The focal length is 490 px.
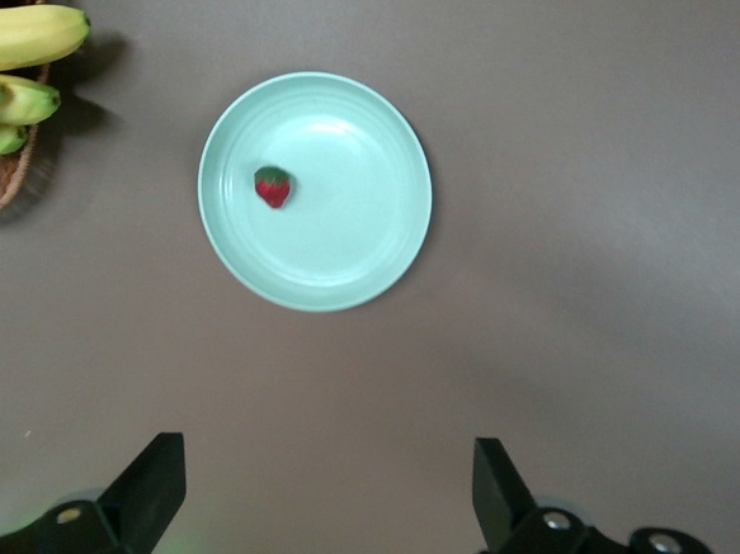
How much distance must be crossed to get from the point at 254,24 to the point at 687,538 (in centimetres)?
42.7

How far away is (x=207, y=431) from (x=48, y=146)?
1.053ft

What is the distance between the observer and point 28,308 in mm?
500

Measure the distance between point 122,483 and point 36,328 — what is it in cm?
48.6

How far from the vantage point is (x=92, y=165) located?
1.468ft

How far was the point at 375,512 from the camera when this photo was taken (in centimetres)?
53.0

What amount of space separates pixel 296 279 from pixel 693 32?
0.369m

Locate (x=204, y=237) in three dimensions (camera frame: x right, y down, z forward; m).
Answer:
(-0.155, -0.037, 0.457)

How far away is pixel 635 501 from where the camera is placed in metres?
0.496

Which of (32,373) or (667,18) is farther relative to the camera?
(32,373)

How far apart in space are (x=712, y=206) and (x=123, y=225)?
51.8 centimetres

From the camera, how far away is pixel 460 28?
386mm

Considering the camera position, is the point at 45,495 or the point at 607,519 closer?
the point at 607,519

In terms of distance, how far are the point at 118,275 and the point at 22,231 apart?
0.105 m

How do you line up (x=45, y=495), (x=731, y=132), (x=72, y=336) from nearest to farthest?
1. (x=731, y=132)
2. (x=72, y=336)
3. (x=45, y=495)

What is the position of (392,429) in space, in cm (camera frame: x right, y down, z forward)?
(2.3, 15.4, 49.7)

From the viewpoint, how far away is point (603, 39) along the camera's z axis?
0.379m

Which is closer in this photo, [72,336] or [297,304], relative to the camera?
[297,304]

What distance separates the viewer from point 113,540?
0.092m

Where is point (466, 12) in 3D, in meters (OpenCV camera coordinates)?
(0.075, -0.206, 0.382)

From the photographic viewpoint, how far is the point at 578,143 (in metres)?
0.402

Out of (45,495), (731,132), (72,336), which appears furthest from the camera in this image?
(45,495)

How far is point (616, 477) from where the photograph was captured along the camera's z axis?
490mm
